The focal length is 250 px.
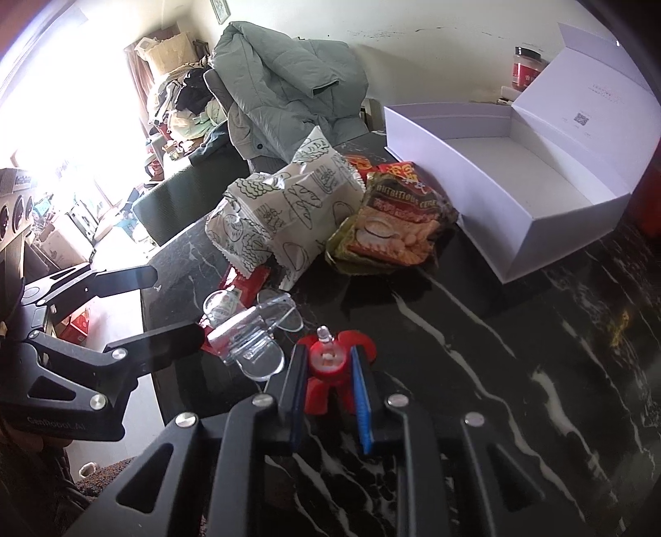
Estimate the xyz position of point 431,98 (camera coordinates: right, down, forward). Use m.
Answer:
(0.302, -0.551, 0.548)

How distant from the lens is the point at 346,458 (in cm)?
11.0

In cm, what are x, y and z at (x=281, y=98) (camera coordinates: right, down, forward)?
(-14.1, -57.2, 60.9)

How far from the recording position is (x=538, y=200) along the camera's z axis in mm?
184

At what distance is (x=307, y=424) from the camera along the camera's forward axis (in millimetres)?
125

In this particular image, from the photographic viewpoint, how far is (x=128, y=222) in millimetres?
1651

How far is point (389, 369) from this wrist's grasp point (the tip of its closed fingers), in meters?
0.04

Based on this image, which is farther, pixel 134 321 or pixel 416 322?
pixel 134 321

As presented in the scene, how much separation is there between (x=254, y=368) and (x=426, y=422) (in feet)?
0.36

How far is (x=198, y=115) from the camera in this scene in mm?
1449

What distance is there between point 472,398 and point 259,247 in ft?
0.57

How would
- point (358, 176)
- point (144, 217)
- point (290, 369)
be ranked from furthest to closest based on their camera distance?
point (144, 217) → point (358, 176) → point (290, 369)

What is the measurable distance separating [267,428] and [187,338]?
68 mm

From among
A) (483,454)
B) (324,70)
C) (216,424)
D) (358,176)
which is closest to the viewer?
(483,454)

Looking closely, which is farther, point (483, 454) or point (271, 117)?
point (271, 117)

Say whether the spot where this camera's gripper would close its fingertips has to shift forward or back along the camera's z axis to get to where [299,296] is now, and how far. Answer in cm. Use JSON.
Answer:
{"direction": "forward", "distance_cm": 4.7}

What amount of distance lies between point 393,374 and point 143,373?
0.13m

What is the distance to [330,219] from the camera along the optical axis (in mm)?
169

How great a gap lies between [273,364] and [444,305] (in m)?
0.11

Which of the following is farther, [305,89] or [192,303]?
[305,89]

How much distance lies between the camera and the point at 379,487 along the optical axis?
97 mm

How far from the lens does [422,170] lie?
21.6 cm

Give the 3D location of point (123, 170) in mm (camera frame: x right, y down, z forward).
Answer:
(-2351, -1329, 1974)

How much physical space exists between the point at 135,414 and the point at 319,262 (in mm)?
194

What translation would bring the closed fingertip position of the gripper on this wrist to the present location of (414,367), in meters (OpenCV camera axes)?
(0.048, 0.009, 0.003)

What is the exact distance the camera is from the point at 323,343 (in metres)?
0.12

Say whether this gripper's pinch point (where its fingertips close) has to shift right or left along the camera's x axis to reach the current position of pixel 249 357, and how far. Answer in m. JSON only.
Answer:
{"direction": "left", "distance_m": 0.049}
